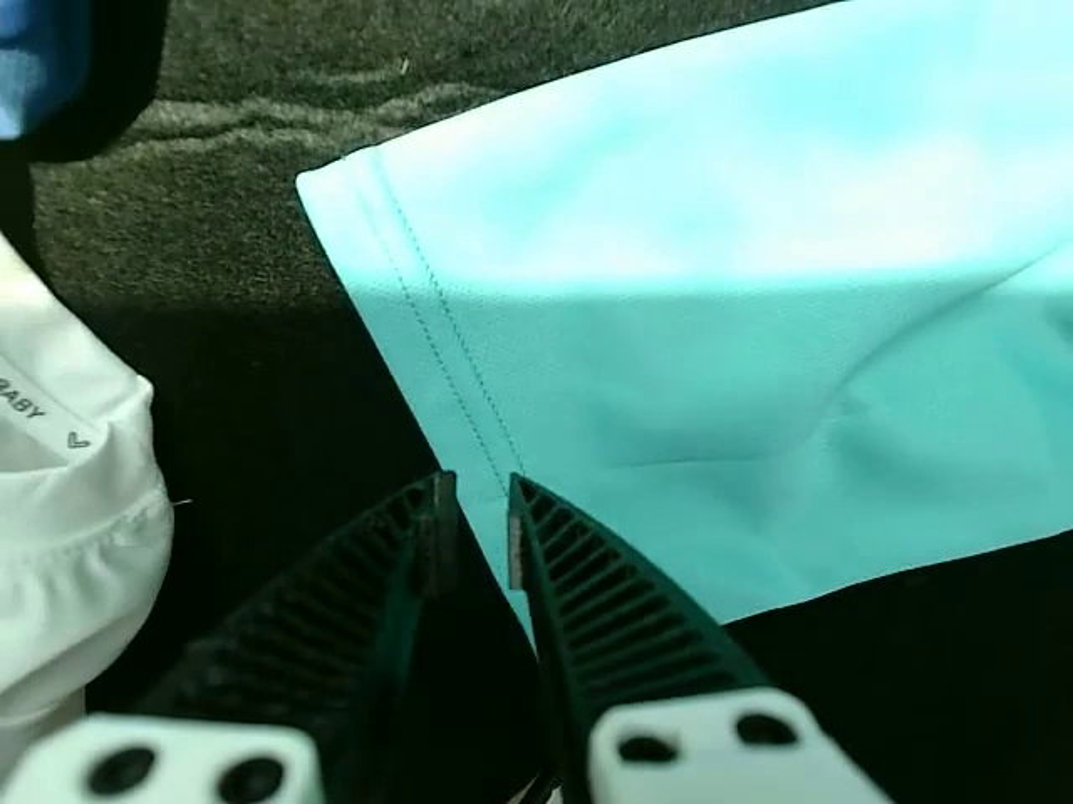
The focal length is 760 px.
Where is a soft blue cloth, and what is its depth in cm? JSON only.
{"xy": [731, 285], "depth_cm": 17.6}
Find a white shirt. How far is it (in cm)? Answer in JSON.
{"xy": [84, 498], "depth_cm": 17.5}
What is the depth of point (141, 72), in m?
0.170
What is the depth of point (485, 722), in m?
0.233
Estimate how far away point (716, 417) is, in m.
0.186
